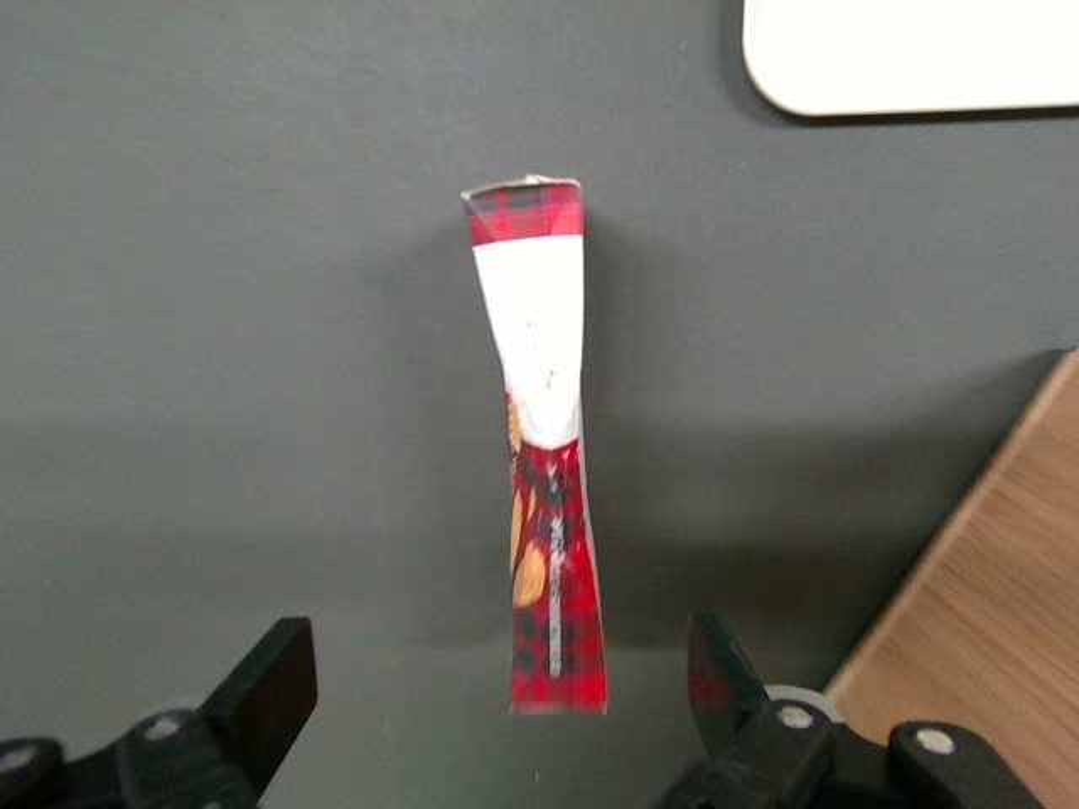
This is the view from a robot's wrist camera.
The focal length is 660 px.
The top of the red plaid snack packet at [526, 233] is 0.109 m above the tabletop.
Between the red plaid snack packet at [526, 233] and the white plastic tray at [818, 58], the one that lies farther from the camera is the white plastic tray.
